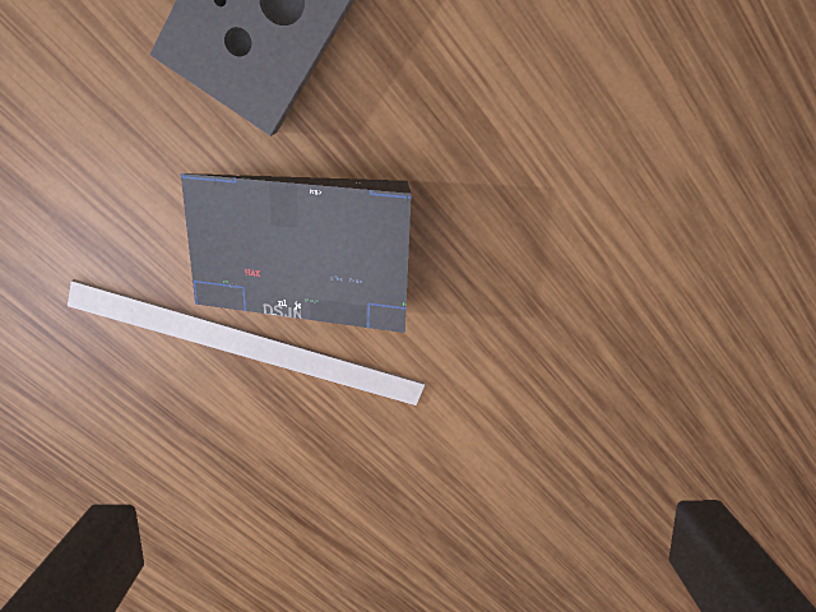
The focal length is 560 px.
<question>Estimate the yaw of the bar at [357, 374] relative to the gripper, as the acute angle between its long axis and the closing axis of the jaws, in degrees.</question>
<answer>20</answer>
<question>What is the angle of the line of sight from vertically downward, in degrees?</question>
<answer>23</answer>
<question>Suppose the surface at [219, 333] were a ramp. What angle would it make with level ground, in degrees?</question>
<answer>1</answer>
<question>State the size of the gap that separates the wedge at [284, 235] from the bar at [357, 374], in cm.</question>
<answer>0.7</answer>
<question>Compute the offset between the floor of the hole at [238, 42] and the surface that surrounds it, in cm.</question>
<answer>1.0</answer>
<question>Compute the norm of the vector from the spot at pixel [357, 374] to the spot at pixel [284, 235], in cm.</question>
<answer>10.0</answer>
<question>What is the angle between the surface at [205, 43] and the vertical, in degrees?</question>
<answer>90</answer>
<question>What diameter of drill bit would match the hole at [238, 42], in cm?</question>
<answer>1.2</answer>
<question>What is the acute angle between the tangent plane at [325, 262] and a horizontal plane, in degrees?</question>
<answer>16</answer>
